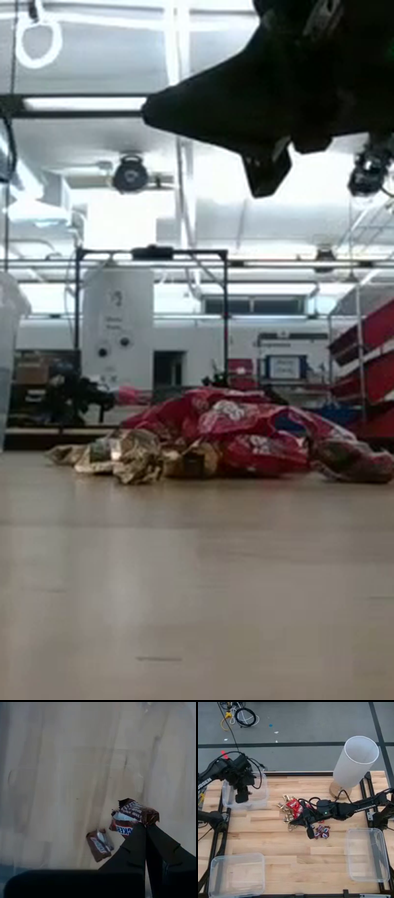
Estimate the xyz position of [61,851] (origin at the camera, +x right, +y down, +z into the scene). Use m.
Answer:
(-0.061, 0.088, 0.309)

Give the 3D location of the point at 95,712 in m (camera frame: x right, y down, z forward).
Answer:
(-0.004, -0.134, 0.274)

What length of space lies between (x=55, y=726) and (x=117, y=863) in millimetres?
271

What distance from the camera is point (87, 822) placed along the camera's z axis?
297 mm

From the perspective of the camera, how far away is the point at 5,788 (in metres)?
0.307

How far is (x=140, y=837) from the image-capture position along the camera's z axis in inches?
3.17

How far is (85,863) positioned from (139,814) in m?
0.223

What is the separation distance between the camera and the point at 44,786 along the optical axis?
0.299 metres

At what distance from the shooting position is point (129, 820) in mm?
115

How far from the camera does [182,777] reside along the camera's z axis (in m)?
0.267

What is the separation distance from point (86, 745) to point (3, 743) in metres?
0.128

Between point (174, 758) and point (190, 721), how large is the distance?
6.0 centimetres

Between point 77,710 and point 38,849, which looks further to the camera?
point 38,849

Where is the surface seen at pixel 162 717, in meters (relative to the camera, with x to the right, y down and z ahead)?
(0.100, -0.128, 0.261)

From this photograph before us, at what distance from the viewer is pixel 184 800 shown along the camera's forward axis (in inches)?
10.66

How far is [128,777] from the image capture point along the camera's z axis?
279 millimetres

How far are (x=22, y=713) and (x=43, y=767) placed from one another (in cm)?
8.7

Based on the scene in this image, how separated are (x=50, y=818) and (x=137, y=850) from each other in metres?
0.253

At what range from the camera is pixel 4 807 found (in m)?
0.312

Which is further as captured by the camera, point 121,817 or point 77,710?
point 77,710

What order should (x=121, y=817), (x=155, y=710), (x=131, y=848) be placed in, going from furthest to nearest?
(x=155, y=710), (x=121, y=817), (x=131, y=848)

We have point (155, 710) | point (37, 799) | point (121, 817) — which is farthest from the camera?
point (37, 799)

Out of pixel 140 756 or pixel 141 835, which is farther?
pixel 140 756
